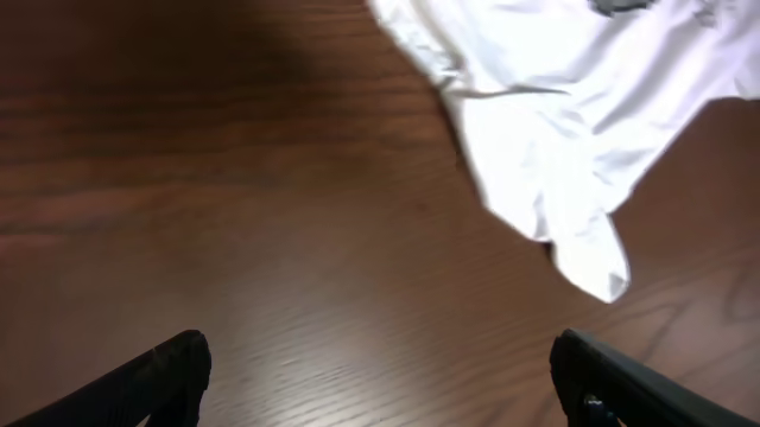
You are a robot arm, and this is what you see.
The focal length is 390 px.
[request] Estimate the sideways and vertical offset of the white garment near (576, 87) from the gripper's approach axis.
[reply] right: 146 millimeters, up: 31 millimeters
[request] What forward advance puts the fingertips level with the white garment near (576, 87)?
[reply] about 231 millimeters
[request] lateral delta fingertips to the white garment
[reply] right: 146 millimeters
